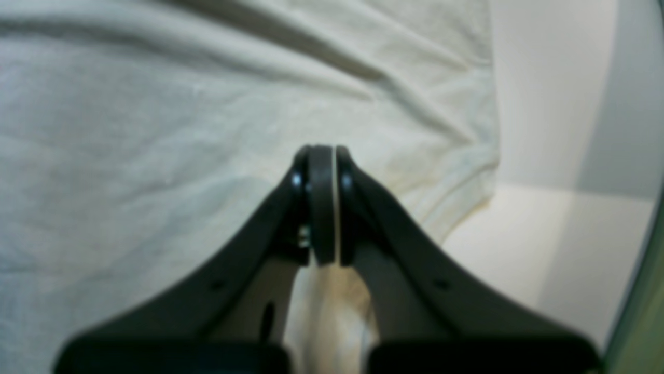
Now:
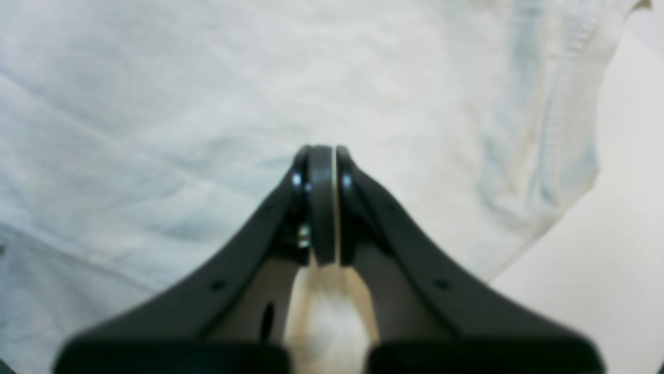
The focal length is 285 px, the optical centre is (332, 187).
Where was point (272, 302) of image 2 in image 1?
on the gripper
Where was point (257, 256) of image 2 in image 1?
on the gripper
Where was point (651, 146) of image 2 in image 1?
hidden
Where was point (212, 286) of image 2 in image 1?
on the gripper
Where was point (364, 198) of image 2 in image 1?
on the gripper
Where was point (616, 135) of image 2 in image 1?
hidden
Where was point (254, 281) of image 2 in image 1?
on the gripper
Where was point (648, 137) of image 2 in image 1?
hidden
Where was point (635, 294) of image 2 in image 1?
out of view
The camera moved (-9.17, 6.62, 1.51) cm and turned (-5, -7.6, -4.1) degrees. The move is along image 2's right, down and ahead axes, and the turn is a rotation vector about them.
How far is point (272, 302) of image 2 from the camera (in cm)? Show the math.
In image 1: it moves with the camera, so can't triangulate
Depth by eye: about 7.3 cm
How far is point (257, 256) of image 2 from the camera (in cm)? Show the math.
In image 1: it moves with the camera, so can't triangulate
Depth by eye: about 6.5 cm
